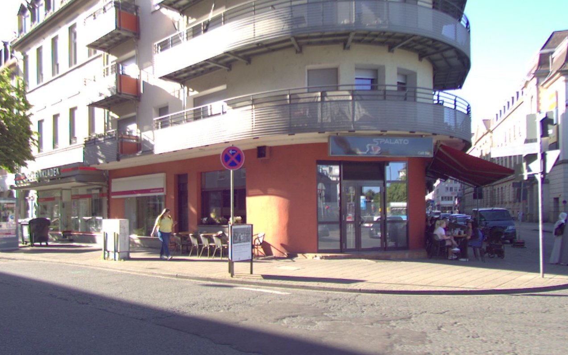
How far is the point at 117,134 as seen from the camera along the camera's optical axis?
22.0 meters

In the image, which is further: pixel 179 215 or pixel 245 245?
pixel 179 215

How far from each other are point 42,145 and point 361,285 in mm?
25353

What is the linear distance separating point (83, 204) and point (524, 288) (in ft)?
72.2

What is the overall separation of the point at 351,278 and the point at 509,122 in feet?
248

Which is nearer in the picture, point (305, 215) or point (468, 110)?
point (305, 215)

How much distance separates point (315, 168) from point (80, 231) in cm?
1605

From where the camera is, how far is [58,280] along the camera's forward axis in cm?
1148

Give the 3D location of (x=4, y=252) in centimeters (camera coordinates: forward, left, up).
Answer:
(1967, 1308, -338)

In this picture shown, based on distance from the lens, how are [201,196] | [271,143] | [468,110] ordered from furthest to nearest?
1. [201,196]
2. [468,110]
3. [271,143]

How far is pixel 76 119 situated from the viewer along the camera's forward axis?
2491 cm

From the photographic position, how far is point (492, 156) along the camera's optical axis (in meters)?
11.7

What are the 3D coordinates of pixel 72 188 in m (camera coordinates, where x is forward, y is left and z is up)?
(21.66, 10.67, -0.53)

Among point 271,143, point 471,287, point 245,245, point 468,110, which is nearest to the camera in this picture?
point 471,287

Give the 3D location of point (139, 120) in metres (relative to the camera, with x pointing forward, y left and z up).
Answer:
(20.02, 6.57, 2.53)

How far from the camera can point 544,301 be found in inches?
338

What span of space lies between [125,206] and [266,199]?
30.1ft

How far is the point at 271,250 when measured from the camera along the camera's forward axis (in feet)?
48.8

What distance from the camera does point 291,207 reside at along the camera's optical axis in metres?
14.7

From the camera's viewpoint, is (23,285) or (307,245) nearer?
(23,285)

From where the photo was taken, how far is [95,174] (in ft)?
71.7

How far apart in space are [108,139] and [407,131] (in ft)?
48.9

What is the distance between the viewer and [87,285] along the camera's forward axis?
1063 centimetres
